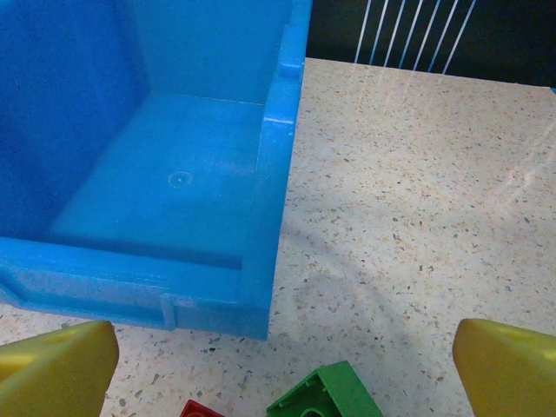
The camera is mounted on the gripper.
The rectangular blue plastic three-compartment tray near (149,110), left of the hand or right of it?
left

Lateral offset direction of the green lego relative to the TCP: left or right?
right

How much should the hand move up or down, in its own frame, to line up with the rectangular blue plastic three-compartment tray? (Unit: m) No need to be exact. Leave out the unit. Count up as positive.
0.02

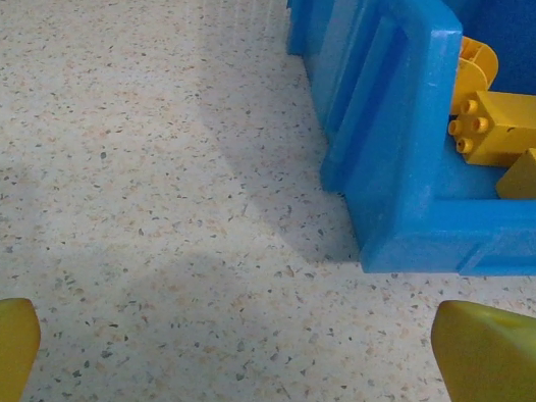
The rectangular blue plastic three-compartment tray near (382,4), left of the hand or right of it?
right

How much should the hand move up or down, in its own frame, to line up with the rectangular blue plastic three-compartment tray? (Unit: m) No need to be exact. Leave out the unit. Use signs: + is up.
0.06

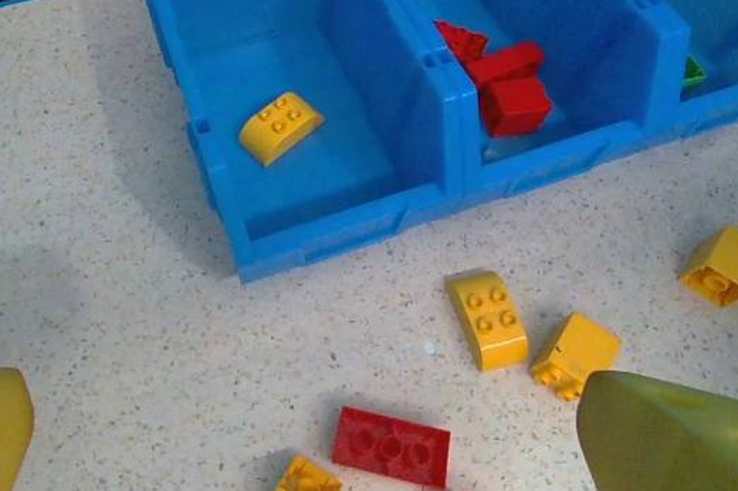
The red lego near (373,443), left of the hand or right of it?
right

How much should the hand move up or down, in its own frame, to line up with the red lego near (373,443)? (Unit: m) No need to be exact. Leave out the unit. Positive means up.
-0.19

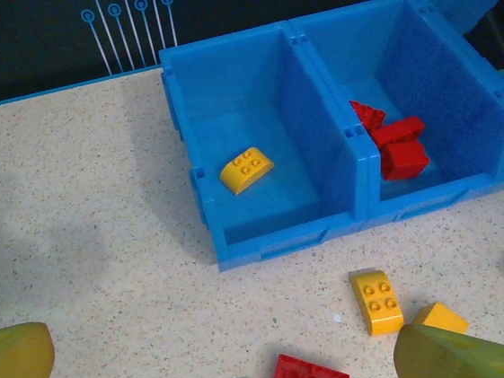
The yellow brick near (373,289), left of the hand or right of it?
right

